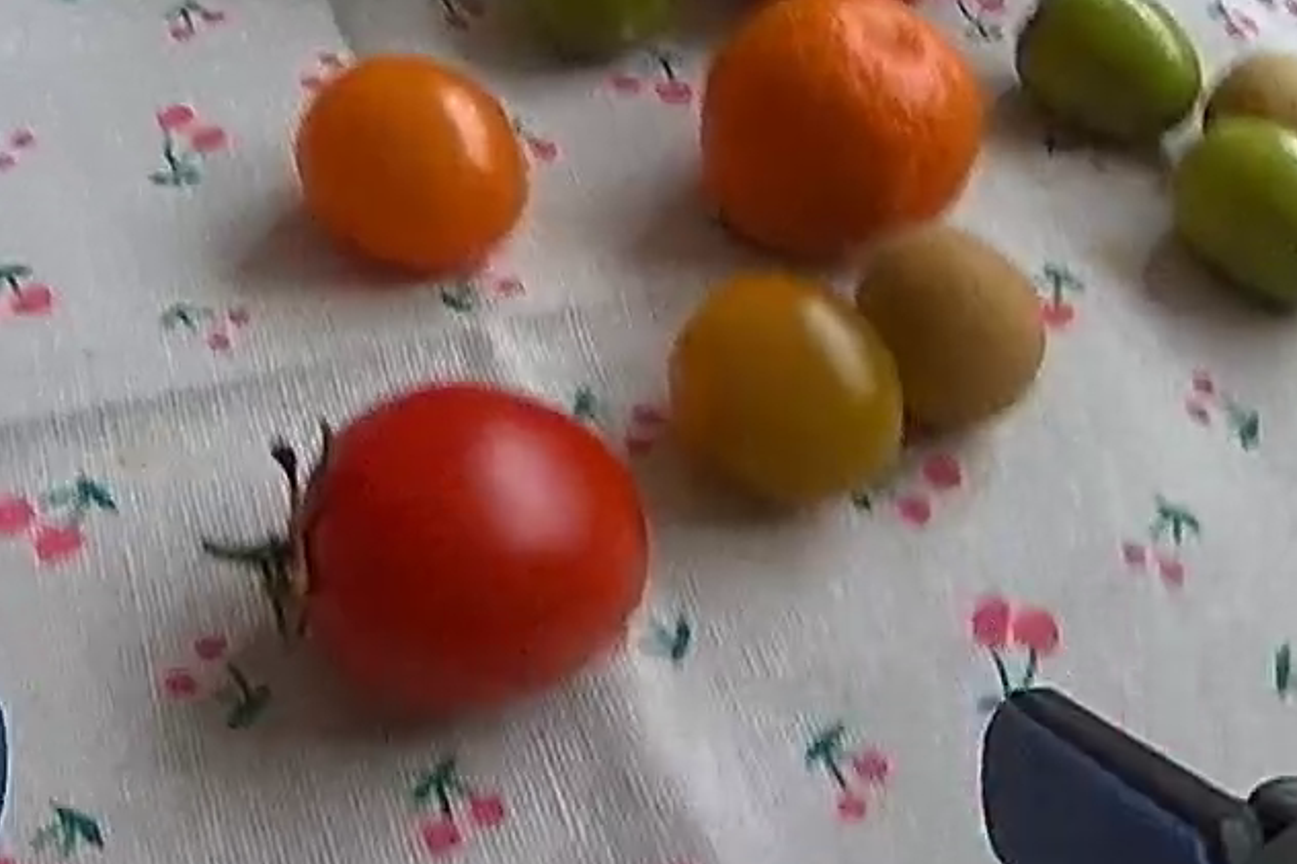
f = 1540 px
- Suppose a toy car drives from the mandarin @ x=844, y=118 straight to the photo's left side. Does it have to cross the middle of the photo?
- Yes.
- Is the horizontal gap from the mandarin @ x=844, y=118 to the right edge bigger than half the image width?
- No.
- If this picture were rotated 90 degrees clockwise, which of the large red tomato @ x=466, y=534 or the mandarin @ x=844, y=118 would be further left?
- The large red tomato.
